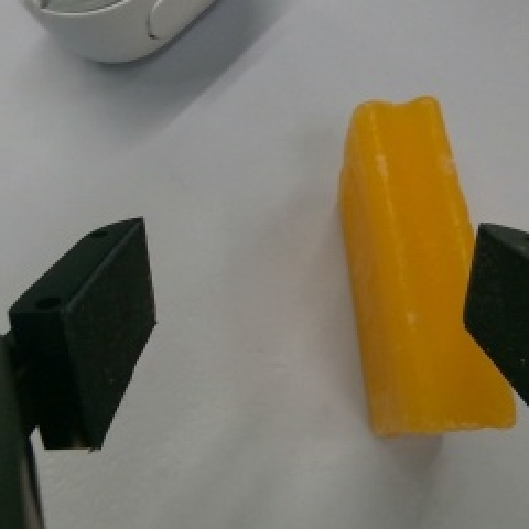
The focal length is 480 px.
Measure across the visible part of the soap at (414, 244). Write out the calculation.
Physical size ≈ 10.3 cm
Endpoints: (391, 105), (445, 431)
Size in the image = √((445 - 391)² + (431 - 105)²) = 330 px
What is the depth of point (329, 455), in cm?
18.4
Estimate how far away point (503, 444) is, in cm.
18.5
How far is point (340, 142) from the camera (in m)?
0.234
